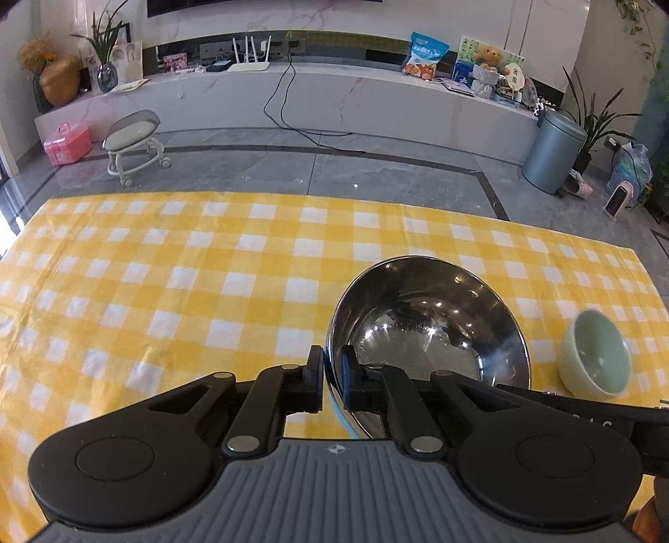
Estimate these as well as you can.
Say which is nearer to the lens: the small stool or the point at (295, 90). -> small stool
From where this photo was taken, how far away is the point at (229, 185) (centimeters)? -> 102.8
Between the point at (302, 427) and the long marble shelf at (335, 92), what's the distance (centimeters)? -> 135.6
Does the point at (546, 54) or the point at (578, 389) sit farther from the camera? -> point at (546, 54)
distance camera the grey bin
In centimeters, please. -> 111.0
